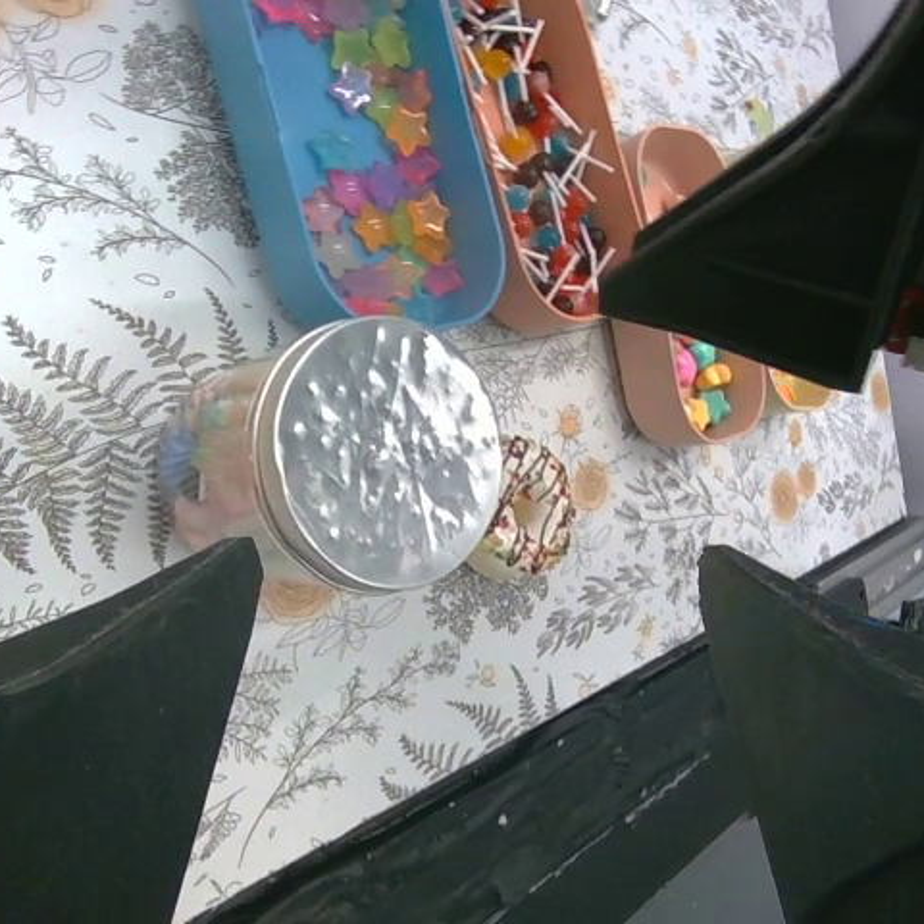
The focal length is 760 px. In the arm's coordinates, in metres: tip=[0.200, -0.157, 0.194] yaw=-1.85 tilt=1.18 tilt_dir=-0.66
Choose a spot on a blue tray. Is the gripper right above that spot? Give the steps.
Blue tray: at (253, 68)
Going straight down, the gripper lands at: (163, 570)
Error right in the picture ≈ 0.003 m
Error up in the picture ≈ 0.184 m
Picture right, in the arm's axes = (cos(yaw), sin(yaw)) = (cos(-1.85), sin(-1.85)) = (-0.276, -0.961)
Picture up, in the arm's axes = (-sin(yaw), cos(yaw)) = (0.961, -0.276)
Move = error right · picture right + error up · picture up = 0.003 · (-0.276, -0.961) + 0.184 · (0.961, -0.276) = (0.176, -0.054) m
Target = tip + move = (0.200, -0.157) + (0.176, -0.054) = (0.376, -0.211) m
Length of the move = √(0.176² + (-0.054)²) = 0.184 m
Lined up (within 0.02 m)? 0.184 ≥ 0.02, so no
